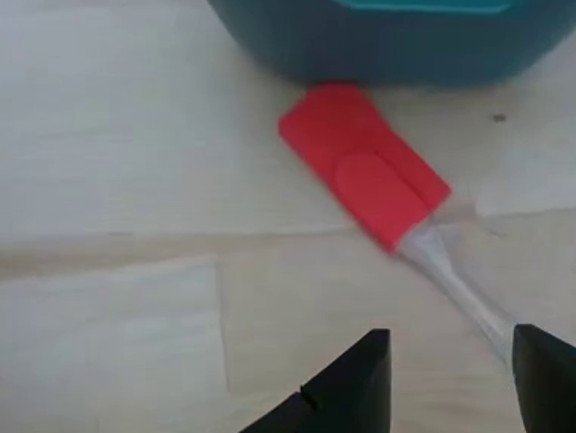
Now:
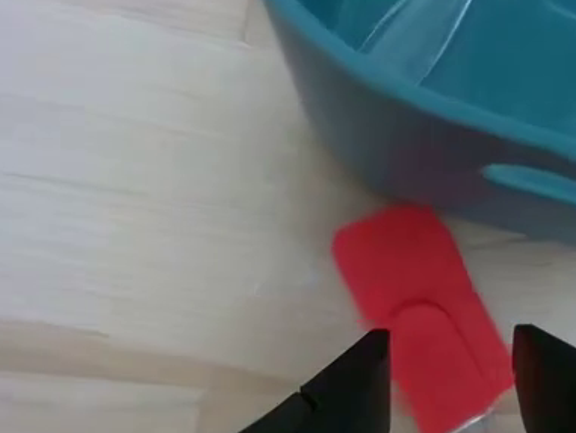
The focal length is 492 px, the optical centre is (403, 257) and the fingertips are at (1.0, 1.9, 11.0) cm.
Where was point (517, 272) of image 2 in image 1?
[430, 117]
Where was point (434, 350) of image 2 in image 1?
[373, 180]
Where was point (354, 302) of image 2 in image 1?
[304, 163]
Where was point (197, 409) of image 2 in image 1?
[213, 268]
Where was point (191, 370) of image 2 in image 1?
[198, 243]
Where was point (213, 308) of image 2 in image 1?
[204, 195]
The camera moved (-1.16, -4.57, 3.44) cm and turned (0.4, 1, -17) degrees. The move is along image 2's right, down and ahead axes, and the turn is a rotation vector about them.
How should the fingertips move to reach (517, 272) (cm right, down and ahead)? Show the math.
Same point in image 1: (430, 117)
Lens distortion: small
Corrected for the turn = (430, 117) rotated by (-0.4, -1, 17) degrees = (461, 134)
Parallax in y = 134 - 272 = -138 px
Pixels from centre = 134 - 257 = -123 px
Depth = (focal length * move down - pixels from centre * move ahead) / parallax = (492 * (-4.57) - (-123) * 3.44) / (-138) = (-2248.44 - (-423.12)) / (-138) = -1825.32 / (-138) = 13.2 cm
Right of the camera = (x - centre x) * depth / focal length = (517 - 403) * 13.2 / 492 = 3.1 cm
Down from the camera = (y - centre y) * depth / focal length = (272 - 257) * 13.2 / 492 = 0.4 cm
From the fingertips = (right, down, depth) - fingertips = (3.1, 0.4, 13.2) - (1.0, 1.9, 11.0) = (2.1, -1.5, 2.2) cm
Is that point where the fingertips would close? no
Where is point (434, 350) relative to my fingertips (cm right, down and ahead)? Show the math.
Same point in image 1: (373, 180)
Lens distortion: small
Corrected for the turn = (373, 180) rotated by (-0.4, -1, 17) degrees = (388, 177)
Parallax in y = 177 - 350 = -173 px
Pixels from centre = 177 - 257 = -80 px
Depth = (focal length * move down - pixels from centre * move ahead) / parallax = (492 * (-4.57) - (-80) * 3.44) / (-173) = (-2248.44 - (-275.2)) / (-173) = -1973.24 / (-173) = 11.4 cm
Right of the camera = (x - centre x) * depth / focal length = (434 - 403) * 11.4 / 492 = 0.7 cm
Down from the camera = (y - centre y) * depth / focal length = (350 - 257) * 11.4 / 492 = 2.2 cm
From the fingertips = (right, down, depth) - fingertips = (0.7, 2.2, 11.4) - (1.0, 1.9, 11.0) = (-0.3, 0.3, 0.4) cm
Is that point where the fingertips would close? yes
